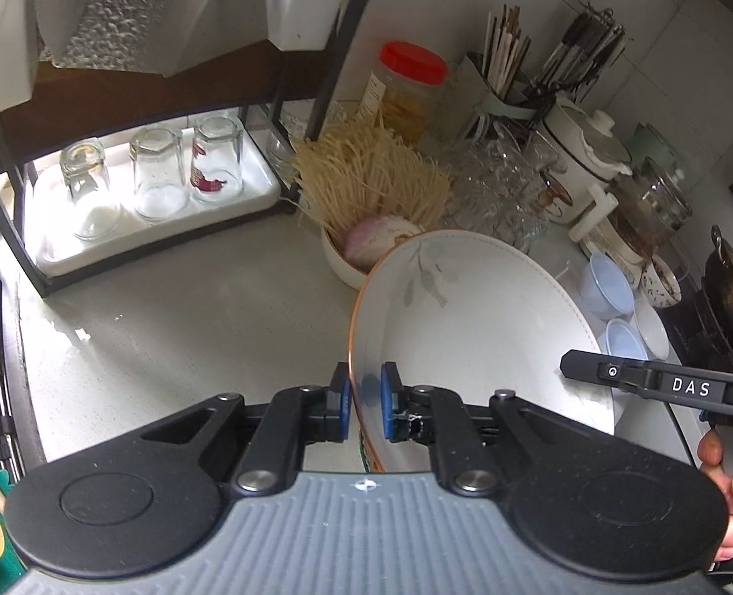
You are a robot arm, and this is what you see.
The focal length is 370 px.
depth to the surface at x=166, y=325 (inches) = 11
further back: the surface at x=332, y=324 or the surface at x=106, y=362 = surface at x=332, y=324
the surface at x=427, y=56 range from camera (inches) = 16
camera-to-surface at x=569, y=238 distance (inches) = 24
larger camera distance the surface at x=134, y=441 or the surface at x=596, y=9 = surface at x=596, y=9
